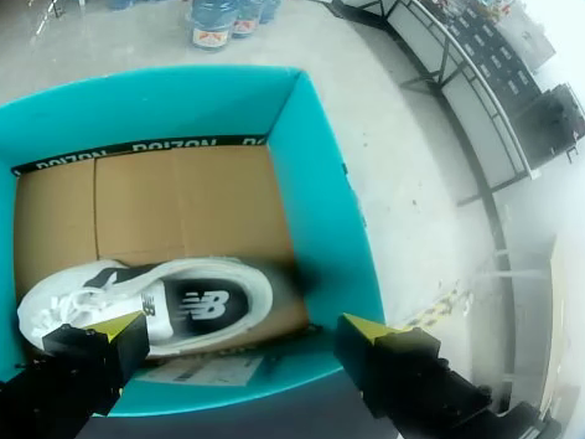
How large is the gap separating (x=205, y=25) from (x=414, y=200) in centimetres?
171.8

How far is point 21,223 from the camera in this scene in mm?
210

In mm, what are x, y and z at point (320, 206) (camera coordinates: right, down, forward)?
(30, -14, 277)

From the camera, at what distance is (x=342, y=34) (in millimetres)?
1990

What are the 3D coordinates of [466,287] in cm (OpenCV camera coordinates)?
(138.2, 50.1, 165.9)

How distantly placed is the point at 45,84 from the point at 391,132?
2.396 meters

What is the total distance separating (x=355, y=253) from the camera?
23.2 centimetres

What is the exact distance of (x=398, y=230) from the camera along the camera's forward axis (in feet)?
4.934

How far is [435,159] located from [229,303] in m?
2.119

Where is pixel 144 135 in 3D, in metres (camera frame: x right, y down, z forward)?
(-0.180, -0.107, 0.277)

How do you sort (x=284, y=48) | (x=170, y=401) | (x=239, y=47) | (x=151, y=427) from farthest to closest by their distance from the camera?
(x=284, y=48) > (x=239, y=47) > (x=151, y=427) > (x=170, y=401)

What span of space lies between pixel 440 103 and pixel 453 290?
6.044 feet

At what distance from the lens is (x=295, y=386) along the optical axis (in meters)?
0.161

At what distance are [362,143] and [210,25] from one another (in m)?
1.191

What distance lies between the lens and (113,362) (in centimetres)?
5.9

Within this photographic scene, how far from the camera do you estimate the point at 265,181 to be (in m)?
0.364

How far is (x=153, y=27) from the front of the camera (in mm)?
1301

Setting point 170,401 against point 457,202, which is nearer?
point 170,401

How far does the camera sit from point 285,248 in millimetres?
348

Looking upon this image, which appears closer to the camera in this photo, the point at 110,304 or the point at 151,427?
the point at 110,304

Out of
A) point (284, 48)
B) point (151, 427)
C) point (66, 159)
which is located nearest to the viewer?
point (151, 427)

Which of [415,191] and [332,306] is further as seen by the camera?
[415,191]

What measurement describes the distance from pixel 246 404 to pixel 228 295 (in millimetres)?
161
